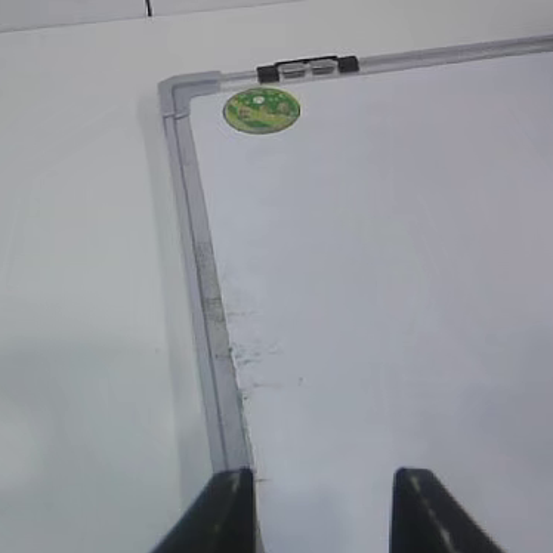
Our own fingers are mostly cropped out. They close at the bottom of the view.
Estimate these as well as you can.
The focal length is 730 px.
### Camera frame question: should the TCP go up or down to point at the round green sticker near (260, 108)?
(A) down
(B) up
B

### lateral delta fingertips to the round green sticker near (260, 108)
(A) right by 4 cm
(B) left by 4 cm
B

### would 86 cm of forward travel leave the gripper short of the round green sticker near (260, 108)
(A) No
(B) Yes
A

